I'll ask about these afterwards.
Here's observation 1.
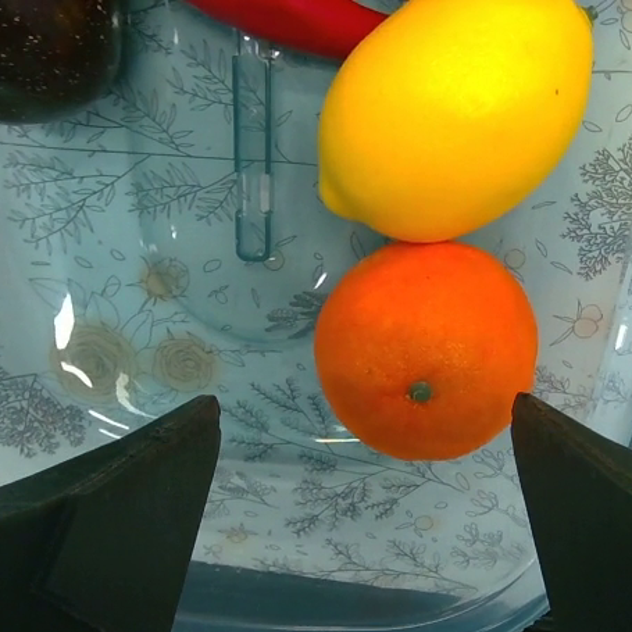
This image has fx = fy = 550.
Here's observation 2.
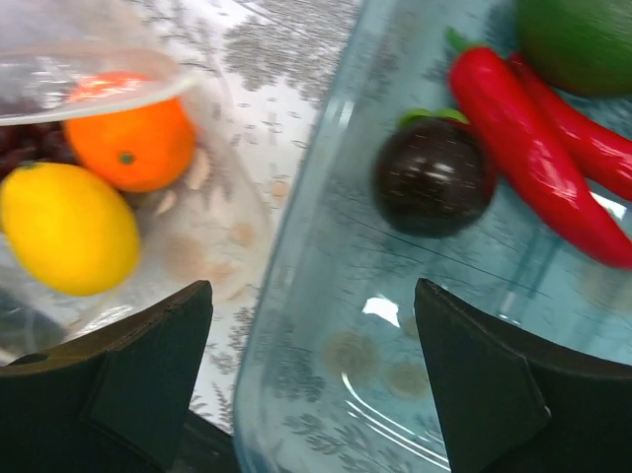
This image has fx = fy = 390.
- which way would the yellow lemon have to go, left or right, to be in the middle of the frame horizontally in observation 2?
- Right
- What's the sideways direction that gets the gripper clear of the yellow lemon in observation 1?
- Left
